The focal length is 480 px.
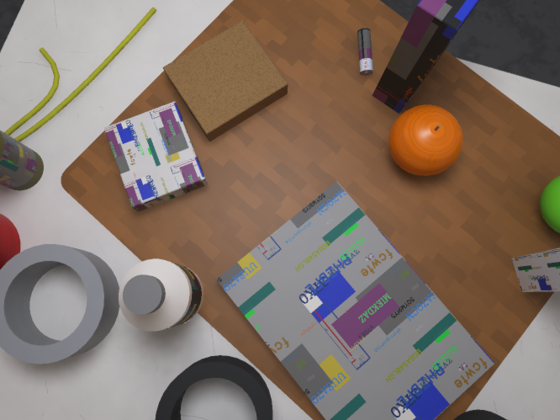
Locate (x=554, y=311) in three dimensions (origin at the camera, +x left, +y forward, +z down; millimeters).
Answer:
(-277, 493, 102)

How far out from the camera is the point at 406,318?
47.5 centimetres

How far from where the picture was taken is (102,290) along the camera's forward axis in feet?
1.45

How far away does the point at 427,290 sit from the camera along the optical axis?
1.576ft

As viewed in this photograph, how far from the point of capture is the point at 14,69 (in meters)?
0.53

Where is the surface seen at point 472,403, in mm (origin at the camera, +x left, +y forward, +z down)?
(-187, 476, 188)

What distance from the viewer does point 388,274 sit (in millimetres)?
483

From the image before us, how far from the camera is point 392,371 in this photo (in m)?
0.47

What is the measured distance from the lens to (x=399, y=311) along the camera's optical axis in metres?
0.48

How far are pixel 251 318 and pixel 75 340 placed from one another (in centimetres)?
16.2

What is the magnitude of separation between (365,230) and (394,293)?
0.07m

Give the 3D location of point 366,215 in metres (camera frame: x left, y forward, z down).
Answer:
(-0.088, 0.494, 0.005)

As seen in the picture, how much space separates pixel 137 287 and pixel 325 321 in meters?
0.19

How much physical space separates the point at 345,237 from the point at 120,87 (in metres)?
0.30

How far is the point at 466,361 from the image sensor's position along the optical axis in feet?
1.54

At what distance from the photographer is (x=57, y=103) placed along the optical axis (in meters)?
0.52
